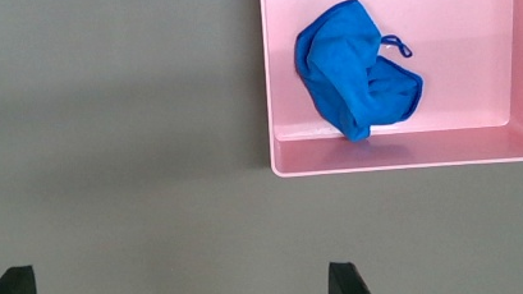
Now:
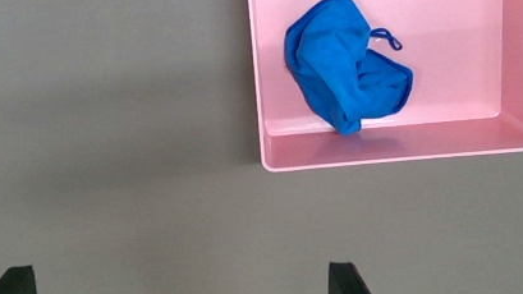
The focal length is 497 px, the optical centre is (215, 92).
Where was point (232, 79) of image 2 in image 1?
[241, 84]
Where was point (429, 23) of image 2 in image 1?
[439, 31]
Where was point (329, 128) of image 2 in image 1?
[338, 134]
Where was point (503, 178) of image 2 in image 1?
[511, 186]
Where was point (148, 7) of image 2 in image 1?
[160, 10]
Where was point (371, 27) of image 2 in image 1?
[382, 34]
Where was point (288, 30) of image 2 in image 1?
[299, 35]
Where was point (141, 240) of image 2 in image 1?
[148, 243]
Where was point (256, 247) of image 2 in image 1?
[263, 252]
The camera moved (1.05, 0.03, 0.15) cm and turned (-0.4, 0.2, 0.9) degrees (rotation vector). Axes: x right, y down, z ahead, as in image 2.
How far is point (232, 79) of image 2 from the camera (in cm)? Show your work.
Same point in image 1: (241, 84)
Lens distortion: small
With the camera's turn undone = (241, 84) rotated by (0.4, -0.2, -0.9) degrees = (239, 80)
Parallax in x = 239 - 232 = 7 px, too small to triangulate
Depth by eye ≈ 62.9 cm
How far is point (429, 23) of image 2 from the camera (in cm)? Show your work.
Same point in image 1: (439, 31)
Lens distortion: small
With the camera's turn undone = (439, 31) rotated by (0.4, -0.2, -0.9) degrees = (436, 24)
Parallax in x = 436 - 429 = 7 px, too small to triangulate
Depth by eye ≈ 60.5 cm
